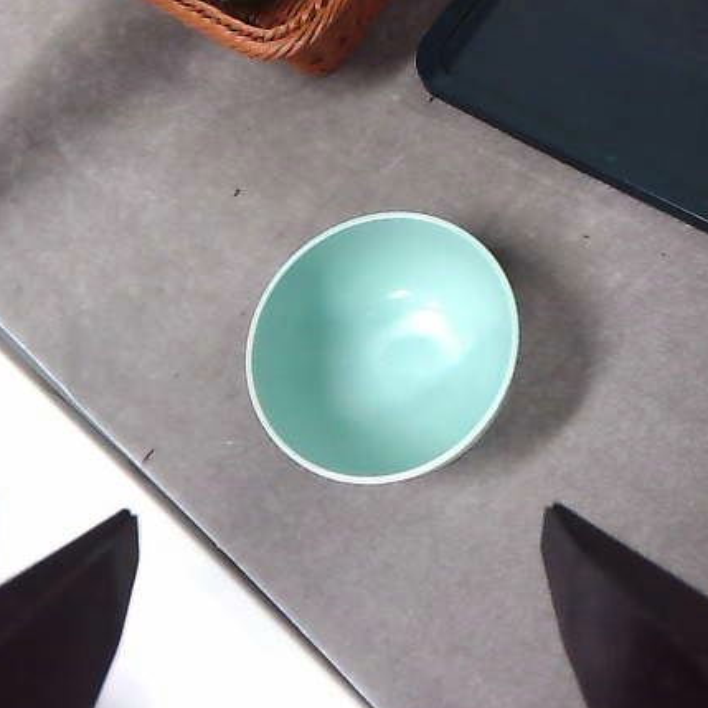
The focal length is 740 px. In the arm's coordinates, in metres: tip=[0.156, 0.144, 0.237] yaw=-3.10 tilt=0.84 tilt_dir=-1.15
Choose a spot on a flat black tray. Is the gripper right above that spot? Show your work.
Flat black tray: pixel (657, 93)
Going straight down, the gripper lands at: (539, 611)
Error right in the picture ≈ 0.079 m
Error up in the picture ≈ 0.233 m
Picture right, in the arm's axes = (cos(yaw), sin(yaw)) = (cos(-3.10), sin(-3.10)) = (-0.999, -0.042)
Picture up, in the arm's axes = (-sin(yaw), cos(yaw)) = (0.042, -0.999)
Move = error right * picture right + error up * picture up = 0.079 * (-0.999, -0.042) + 0.233 * (0.042, -0.999) = (-0.069, -0.236) m
Goal = tip + move = (0.156, 0.144) + (-0.069, -0.236) = (0.087, -0.092) m
Distance to move = sqrt((-0.069)^2 + (-0.236)^2) = 0.246 m
Lined up (within 0.02 m)? 0.246 >= 0.02, so no
